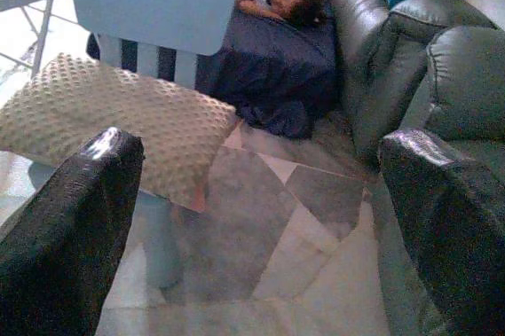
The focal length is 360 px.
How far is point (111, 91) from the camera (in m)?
0.709
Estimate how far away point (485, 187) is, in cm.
6.9
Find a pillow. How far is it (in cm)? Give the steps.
Pixel: (77, 97)
Edge pixels: (13, 96), (214, 155)
Apparent size = √((214 - 13)² + (155 - 96)²) = 209 px
True size ≈ 40.3 cm
Depth = focal length × true size / apparent size = 360 × 40.3 / 209 = 69.4 cm
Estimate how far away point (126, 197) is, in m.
0.091
